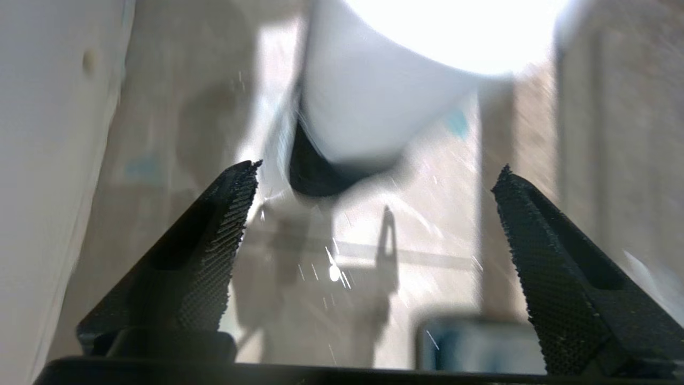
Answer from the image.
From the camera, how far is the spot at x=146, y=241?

around 24.5 centimetres

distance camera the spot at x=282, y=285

around 25.8 centimetres

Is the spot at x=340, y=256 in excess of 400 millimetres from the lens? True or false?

false

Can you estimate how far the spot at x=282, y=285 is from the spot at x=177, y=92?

around 17.0 centimetres

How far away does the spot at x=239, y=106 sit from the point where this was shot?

around 27.5 centimetres

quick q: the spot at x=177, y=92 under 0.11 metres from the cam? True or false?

false

